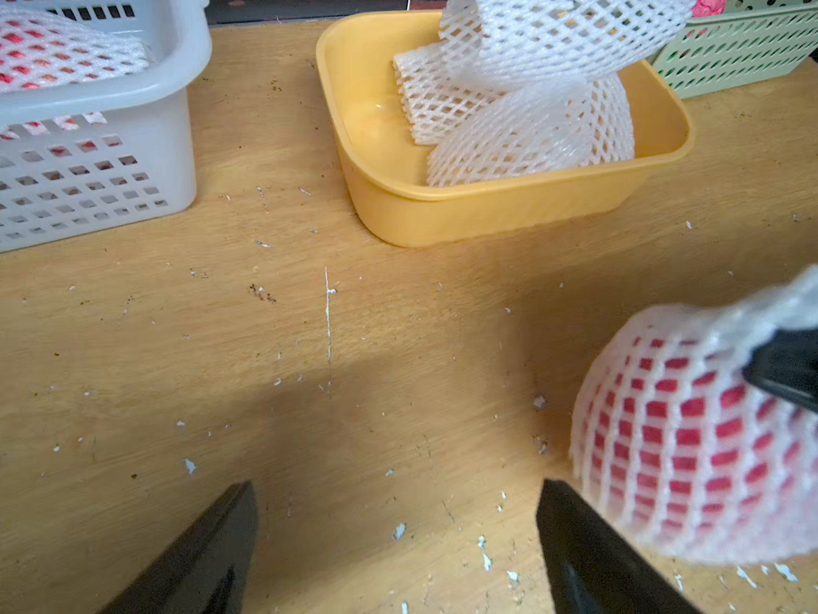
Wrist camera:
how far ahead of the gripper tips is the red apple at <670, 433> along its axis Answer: roughly 27 millimeters
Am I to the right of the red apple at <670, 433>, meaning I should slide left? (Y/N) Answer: N
